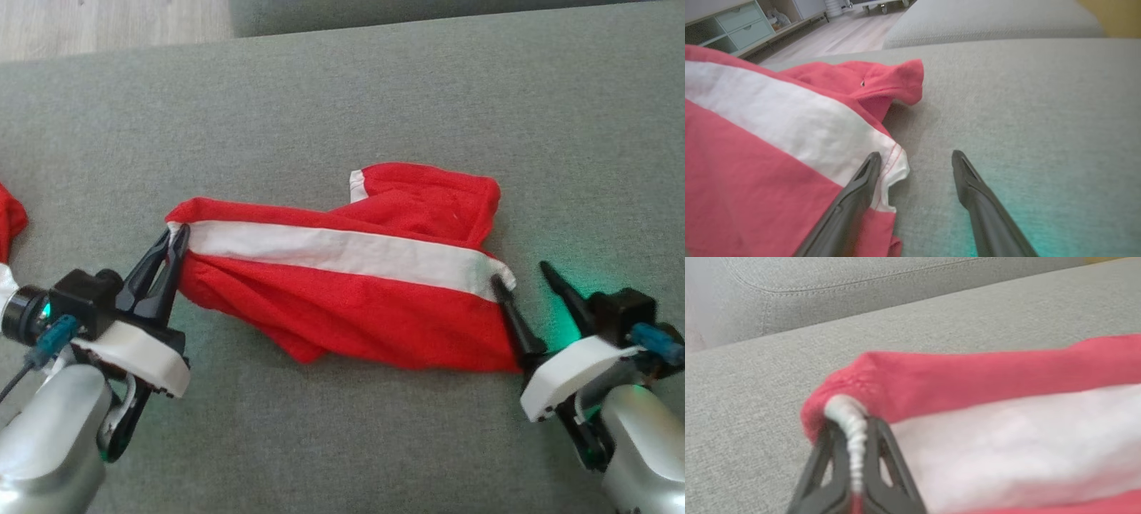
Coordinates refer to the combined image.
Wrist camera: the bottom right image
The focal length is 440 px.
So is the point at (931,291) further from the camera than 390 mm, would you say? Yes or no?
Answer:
yes
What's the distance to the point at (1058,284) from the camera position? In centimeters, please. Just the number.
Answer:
42.5
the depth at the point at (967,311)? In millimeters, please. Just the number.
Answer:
361
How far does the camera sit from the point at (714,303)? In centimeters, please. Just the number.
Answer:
57.1
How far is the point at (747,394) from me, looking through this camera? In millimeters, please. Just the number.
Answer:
252
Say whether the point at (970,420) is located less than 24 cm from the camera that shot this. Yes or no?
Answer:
yes
